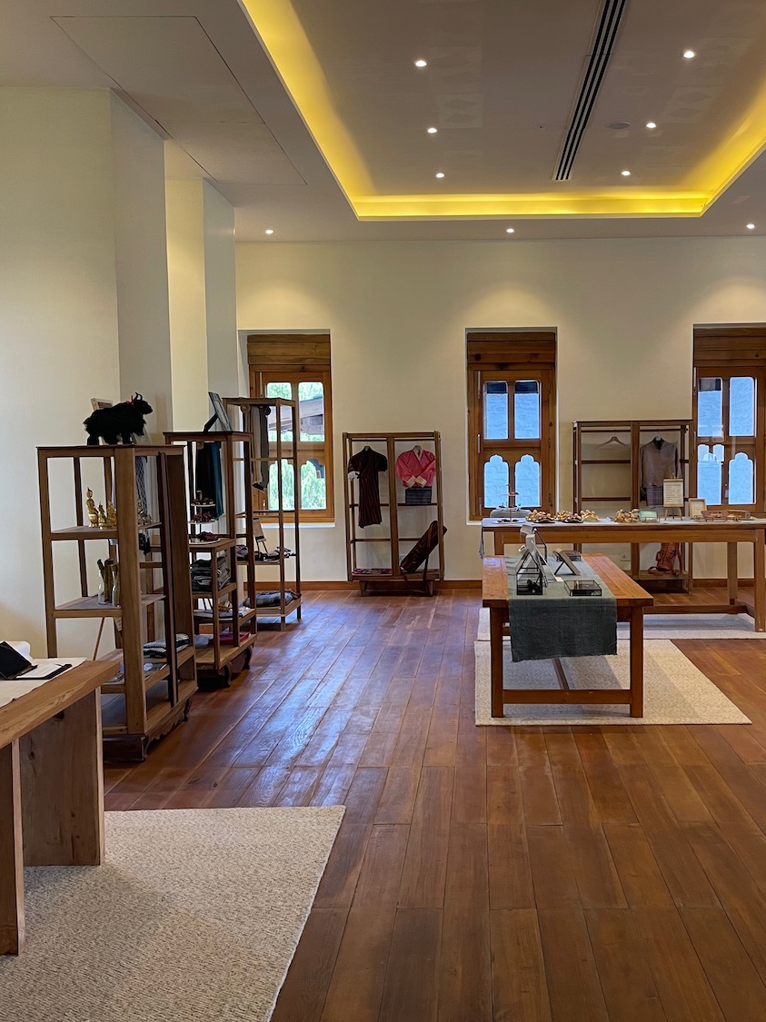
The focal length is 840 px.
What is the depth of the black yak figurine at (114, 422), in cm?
405.5
